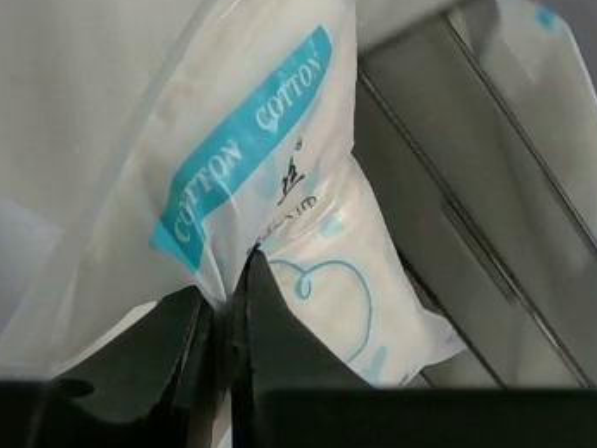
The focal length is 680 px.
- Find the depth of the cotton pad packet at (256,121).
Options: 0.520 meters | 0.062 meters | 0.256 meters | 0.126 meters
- 0.126 meters
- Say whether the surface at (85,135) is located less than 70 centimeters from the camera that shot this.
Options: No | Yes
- Yes
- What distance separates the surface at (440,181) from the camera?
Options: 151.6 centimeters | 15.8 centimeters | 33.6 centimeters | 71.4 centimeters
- 33.6 centimeters
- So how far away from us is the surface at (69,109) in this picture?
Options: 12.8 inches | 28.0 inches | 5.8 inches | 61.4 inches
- 12.8 inches
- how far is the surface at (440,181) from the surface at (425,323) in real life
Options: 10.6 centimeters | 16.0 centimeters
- 16.0 centimeters
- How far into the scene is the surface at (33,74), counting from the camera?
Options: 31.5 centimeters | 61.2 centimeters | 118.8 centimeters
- 31.5 centimeters
